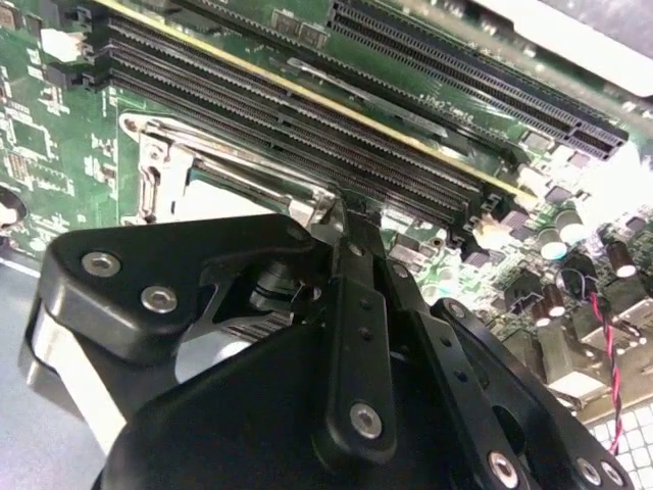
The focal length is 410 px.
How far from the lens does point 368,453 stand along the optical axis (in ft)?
0.189

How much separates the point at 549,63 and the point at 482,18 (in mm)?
23

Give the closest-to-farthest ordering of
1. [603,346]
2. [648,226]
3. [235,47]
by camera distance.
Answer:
[235,47] → [648,226] → [603,346]

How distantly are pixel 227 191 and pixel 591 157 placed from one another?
12.5 centimetres

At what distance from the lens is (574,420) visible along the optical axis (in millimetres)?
89

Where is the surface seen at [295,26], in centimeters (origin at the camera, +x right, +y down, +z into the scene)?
(-0.9, -6.4, 11.8)

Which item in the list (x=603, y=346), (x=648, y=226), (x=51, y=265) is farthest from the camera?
(x=603, y=346)

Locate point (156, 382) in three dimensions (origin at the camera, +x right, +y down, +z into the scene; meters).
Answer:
(-0.028, 0.023, 0.068)

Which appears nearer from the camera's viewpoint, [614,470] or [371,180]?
[614,470]

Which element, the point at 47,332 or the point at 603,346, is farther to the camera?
the point at 603,346

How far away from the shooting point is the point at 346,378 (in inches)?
2.68

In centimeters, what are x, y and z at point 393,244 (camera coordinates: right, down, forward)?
(2.7, 0.1, 16.2)

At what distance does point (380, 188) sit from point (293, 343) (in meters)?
0.083

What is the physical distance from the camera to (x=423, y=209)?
0.148m

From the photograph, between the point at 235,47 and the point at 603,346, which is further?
the point at 603,346

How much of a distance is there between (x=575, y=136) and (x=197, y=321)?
11.2 centimetres

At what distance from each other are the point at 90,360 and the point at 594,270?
0.157m

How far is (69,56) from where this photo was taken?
120 millimetres

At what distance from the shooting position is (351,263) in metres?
0.114

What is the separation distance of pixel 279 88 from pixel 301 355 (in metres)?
0.089

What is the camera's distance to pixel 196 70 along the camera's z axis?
0.430 ft

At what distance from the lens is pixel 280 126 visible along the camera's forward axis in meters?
0.139

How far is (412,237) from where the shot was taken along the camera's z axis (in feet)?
0.530
